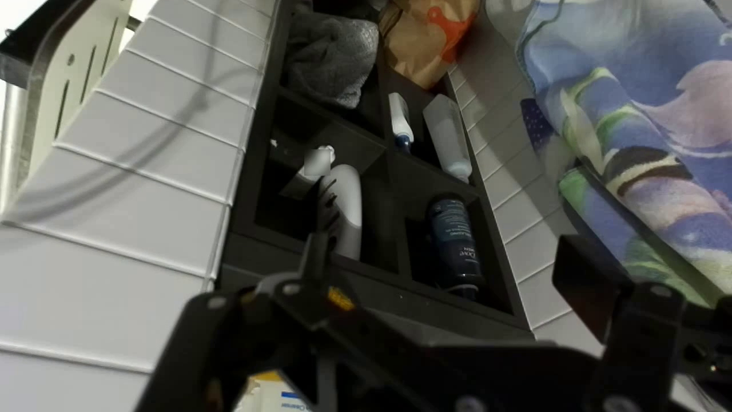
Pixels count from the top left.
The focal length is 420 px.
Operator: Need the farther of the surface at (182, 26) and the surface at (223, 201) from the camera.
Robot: the surface at (182, 26)
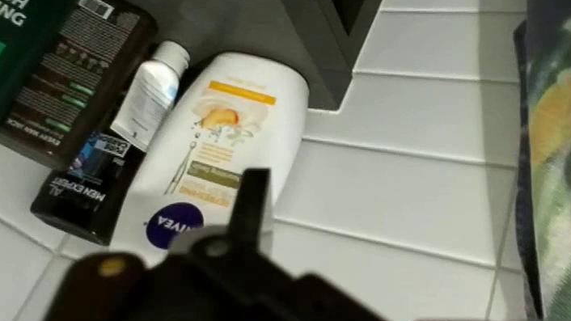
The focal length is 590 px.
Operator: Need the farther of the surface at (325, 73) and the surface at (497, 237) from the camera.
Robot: the surface at (325, 73)
